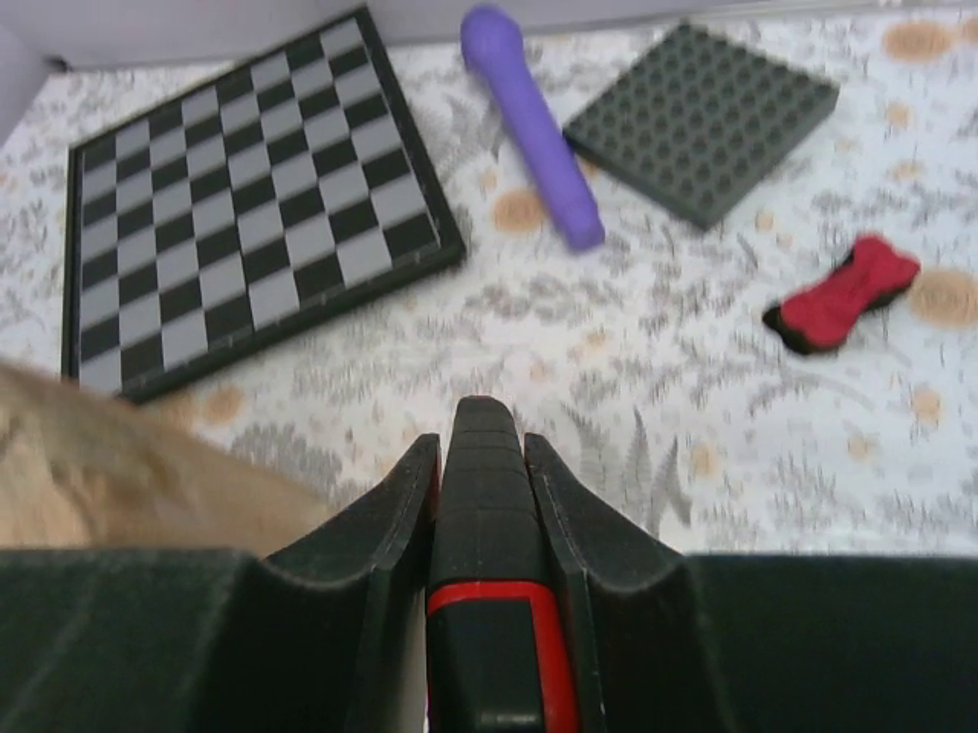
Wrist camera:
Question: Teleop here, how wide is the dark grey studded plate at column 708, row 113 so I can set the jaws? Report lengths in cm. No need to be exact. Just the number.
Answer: 13

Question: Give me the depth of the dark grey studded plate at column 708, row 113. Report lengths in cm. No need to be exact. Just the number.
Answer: 40

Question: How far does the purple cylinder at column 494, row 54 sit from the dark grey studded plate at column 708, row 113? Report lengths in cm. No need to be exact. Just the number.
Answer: 16

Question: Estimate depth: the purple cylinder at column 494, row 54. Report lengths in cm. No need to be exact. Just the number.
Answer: 45

